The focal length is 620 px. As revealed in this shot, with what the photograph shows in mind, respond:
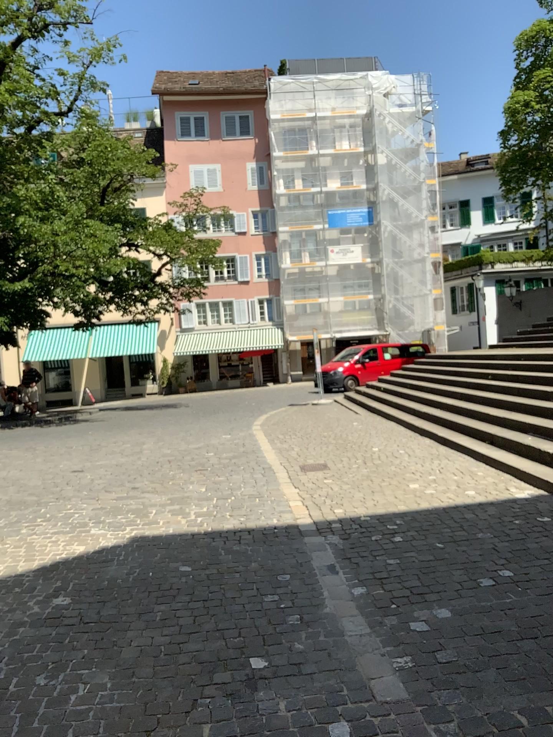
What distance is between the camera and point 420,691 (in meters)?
2.62

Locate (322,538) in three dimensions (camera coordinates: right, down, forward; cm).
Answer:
(35, 132, 476)

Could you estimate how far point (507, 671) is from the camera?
2.71 meters

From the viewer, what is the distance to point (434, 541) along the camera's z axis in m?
4.48

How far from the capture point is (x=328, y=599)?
143 inches

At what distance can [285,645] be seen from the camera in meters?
3.12

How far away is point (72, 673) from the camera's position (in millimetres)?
2934

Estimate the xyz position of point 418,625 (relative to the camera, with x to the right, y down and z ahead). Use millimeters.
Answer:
(728, 1345, 3223)

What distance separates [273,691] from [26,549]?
284 centimetres

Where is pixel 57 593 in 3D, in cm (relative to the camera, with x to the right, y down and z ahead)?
(-138, 143, 390)

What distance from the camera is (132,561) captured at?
175 inches

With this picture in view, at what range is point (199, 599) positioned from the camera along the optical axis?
12.3ft

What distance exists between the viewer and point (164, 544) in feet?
15.8

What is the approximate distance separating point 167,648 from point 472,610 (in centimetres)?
162
